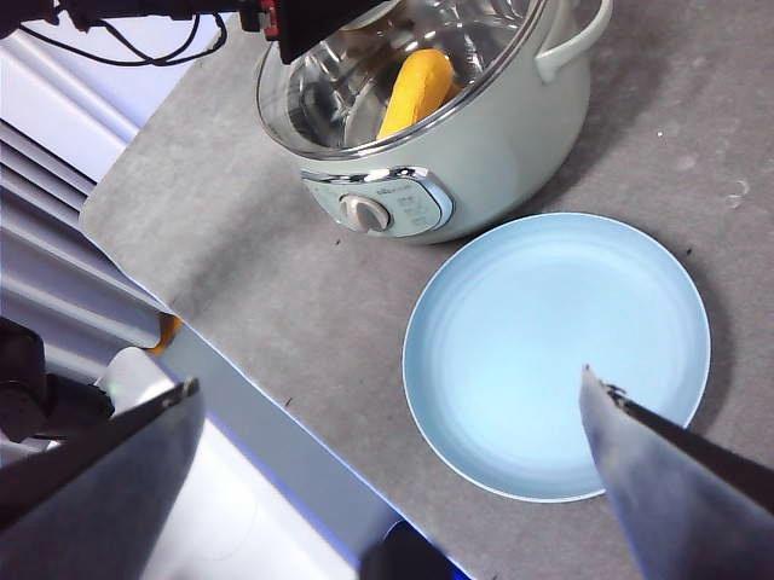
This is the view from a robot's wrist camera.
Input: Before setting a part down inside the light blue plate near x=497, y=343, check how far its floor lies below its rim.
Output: 1.8 centimetres
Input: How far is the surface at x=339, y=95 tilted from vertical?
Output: 11 deg
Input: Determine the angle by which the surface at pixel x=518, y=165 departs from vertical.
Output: 2 deg
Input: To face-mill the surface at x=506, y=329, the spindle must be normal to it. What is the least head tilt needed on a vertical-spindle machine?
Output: 0 deg
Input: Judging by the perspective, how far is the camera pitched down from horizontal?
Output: 51 deg
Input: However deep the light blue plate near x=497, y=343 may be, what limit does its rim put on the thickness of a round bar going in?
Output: 18.9 centimetres
